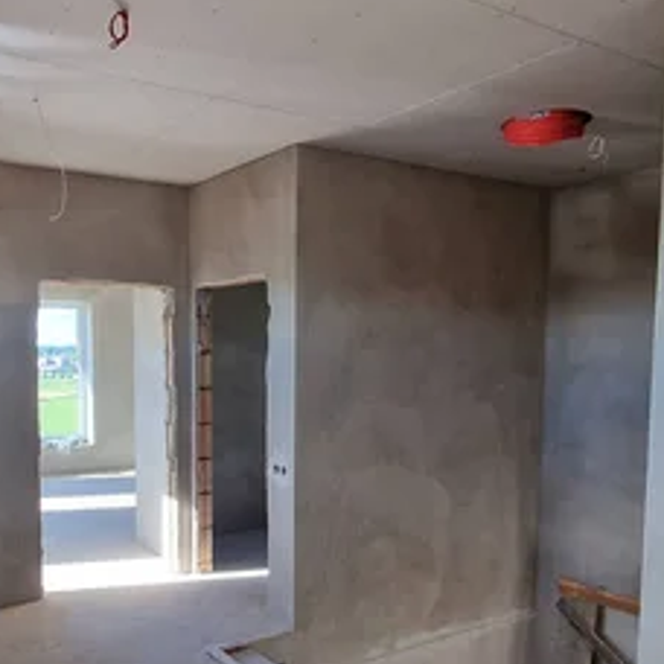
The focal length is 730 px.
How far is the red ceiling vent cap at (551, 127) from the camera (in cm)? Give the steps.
Opposite edges: (502, 136), (592, 119)
Real size ≈ 39.6 cm
Apparent size = √((592 − 502)² + (136 − 119)²) = 92 px
Distance from the camera = focal length × real size ÷ apparent size = 730 × 39.6 ÷ 92 = 314.2 cm
